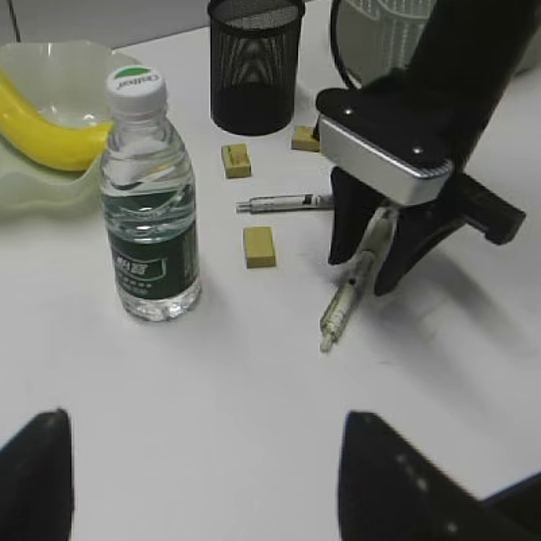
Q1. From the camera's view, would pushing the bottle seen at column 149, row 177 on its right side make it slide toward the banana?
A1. Yes.

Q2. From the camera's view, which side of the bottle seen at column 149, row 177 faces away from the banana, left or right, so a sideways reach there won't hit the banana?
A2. Right.

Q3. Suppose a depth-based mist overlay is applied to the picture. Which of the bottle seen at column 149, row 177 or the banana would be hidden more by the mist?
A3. The banana.

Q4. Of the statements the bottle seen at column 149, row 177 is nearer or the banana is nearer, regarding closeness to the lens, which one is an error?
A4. The banana is nearer.

